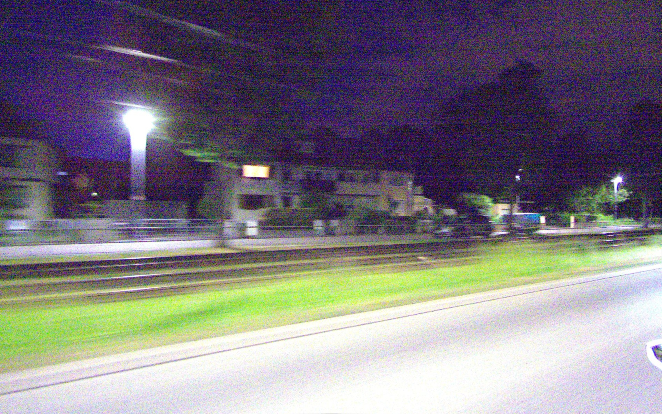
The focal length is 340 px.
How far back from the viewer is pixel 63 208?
87.5ft

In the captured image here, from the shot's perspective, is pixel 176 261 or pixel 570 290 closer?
pixel 570 290

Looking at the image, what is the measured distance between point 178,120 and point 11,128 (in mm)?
19522

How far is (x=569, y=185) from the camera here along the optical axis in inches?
1938

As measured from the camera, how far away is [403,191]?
123ft

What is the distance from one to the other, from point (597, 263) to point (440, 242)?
22.3ft

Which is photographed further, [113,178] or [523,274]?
[113,178]

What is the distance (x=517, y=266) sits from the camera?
7.60m

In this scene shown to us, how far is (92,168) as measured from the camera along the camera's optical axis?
58165 millimetres

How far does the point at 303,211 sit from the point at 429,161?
1614 inches

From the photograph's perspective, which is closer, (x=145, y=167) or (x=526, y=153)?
(x=526, y=153)

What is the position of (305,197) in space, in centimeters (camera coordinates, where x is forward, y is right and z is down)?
(2928, -242, -96)

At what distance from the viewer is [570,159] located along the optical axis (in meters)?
56.5

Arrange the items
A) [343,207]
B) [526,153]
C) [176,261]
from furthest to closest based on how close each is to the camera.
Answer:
[343,207], [526,153], [176,261]

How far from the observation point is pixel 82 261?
9.75 meters

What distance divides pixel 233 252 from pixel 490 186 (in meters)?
19.3

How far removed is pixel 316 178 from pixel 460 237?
1682 cm

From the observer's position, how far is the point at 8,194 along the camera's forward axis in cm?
1946

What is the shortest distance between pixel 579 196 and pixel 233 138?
2143 inches

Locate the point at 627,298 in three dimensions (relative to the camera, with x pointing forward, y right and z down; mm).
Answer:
(5788, 5010, 1452)

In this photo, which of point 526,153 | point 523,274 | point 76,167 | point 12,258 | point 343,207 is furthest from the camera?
point 76,167

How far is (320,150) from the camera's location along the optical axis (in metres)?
34.4

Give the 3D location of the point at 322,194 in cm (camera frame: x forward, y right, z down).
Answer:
(2945, -94, -129)
